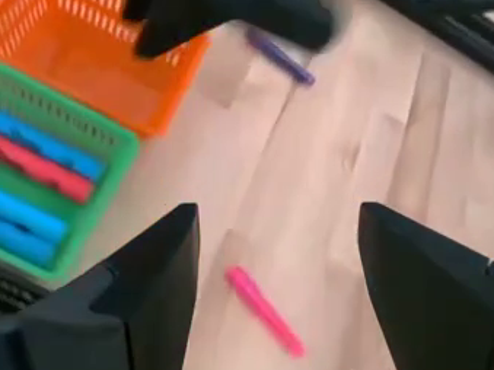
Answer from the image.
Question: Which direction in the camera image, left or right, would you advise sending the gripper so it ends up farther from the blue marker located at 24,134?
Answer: right

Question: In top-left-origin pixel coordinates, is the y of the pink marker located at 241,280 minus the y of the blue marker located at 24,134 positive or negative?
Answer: positive

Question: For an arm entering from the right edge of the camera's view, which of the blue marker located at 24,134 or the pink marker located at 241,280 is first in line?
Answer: the pink marker

